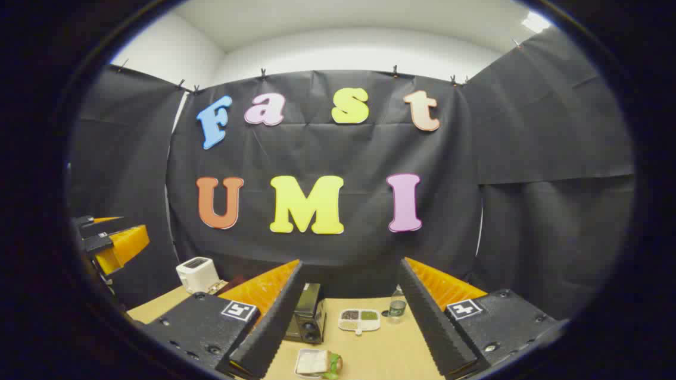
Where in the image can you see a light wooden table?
(383,350)

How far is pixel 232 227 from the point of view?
839 millimetres

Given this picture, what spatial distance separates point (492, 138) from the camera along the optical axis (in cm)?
66.1

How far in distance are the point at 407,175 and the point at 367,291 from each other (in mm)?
675

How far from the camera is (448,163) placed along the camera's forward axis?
829 mm

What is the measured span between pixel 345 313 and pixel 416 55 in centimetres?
178.5

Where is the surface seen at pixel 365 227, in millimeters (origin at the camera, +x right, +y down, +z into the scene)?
(125, 192, 839)

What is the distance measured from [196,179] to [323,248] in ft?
2.69

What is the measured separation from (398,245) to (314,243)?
1.281 ft

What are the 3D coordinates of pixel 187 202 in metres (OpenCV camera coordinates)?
(-0.874, 0.085, 0.849)

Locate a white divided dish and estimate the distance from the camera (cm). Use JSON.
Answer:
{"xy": [358, 319], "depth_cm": 58.2}

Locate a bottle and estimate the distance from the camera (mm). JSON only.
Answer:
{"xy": [397, 305], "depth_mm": 523}

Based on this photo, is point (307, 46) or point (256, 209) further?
point (307, 46)

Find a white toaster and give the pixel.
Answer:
(198,273)

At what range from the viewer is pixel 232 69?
3.510ft

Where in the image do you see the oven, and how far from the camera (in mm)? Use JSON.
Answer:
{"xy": [307, 320], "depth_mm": 412}

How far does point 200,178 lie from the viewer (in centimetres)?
85.5

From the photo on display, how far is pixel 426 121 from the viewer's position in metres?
0.84

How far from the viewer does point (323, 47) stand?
40.68 inches

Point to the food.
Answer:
(315, 363)

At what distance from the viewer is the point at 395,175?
840mm
